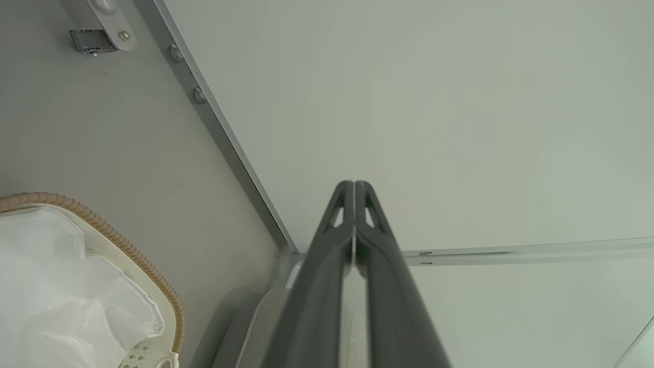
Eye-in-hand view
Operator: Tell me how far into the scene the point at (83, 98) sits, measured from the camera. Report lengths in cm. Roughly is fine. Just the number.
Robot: 46
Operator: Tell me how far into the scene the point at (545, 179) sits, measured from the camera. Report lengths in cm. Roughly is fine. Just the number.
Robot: 60
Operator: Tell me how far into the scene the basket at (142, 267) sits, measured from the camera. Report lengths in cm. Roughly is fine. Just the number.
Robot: 38
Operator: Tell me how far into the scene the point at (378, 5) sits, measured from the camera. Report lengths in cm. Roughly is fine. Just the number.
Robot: 46
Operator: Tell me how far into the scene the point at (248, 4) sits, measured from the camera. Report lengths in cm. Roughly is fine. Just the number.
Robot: 50
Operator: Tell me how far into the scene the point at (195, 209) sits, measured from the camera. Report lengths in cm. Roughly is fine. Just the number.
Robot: 67
